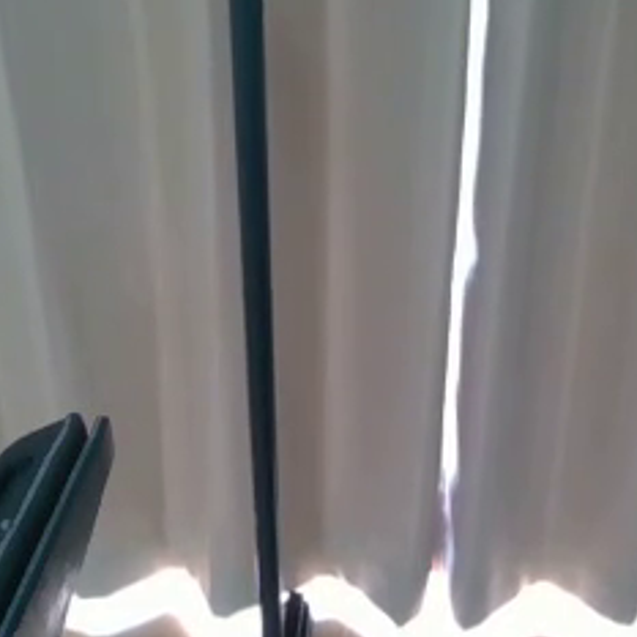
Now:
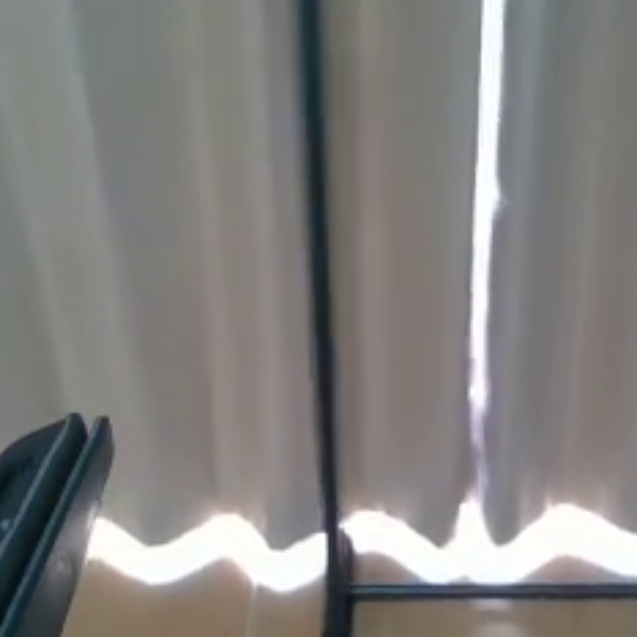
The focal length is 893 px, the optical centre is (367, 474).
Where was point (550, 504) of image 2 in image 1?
[526, 582]
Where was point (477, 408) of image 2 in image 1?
[446, 468]
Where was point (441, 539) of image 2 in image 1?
[403, 616]
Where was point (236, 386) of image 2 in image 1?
[186, 434]
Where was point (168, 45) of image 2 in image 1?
[112, 59]
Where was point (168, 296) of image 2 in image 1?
[111, 334]
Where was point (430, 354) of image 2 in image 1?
[399, 414]
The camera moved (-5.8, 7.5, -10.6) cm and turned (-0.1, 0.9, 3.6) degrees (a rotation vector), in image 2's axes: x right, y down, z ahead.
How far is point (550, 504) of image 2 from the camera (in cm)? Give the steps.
Same point in image 1: (526, 582)
Lens distortion: small
With the camera's turn undone = (526, 582) rotated by (0.1, -0.9, -3.6) degrees = (518, 570)
Parallax in y = 570 - 504 = 66 px
Pixels from centre = 570 - 474 = 96 px
Depth = (focal length * move down - pixels from centre * move ahead) / parallax = (893 * 7.5 - 96 * (-10.6)) / 66 = (6697.5 - (-1017.6)) / 66 = 7715.1 / 66 = 116.9 cm
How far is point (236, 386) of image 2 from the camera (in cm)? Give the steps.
Same point in image 1: (186, 434)
Lens distortion: small
With the camera's turn undone = (186, 434) rotated by (0.1, -0.9, -3.6) degrees = (169, 444)
Parallax in x = 169 - 236 = -67 px
Pixels from centre = 169 - 367 = -198 px
Depth = (focal length * move right - pixels from centre * move ahead) / parallax = (893 * (-5.8) - (-198) * (-10.6)) / (-67) = (-5179.4 - 2098.8) / (-67) = -7278.2 / (-67) = 108.6 cm
